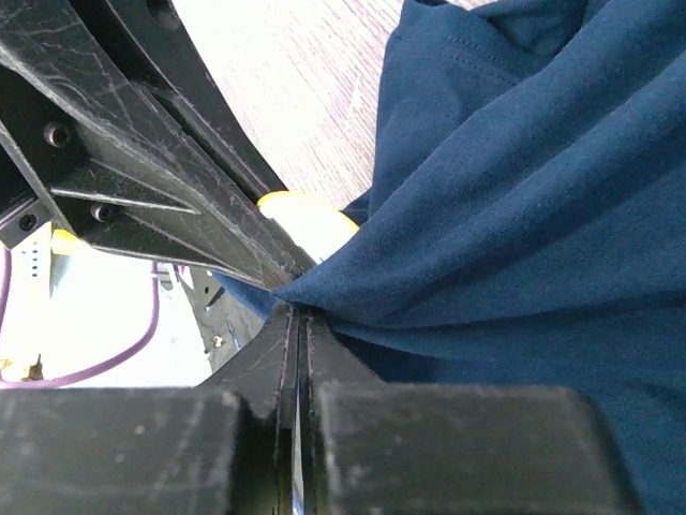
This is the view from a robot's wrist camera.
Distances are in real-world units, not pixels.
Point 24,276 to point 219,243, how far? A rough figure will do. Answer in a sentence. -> The segment joining point 24,276 and point 219,243 has a length of 27 inches.
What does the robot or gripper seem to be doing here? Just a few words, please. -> Gripping and handling some fabric
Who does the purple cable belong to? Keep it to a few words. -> Can't tell from the photo
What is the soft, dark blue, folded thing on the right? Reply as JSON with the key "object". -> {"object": "piece of fabric, possibly a garment"}
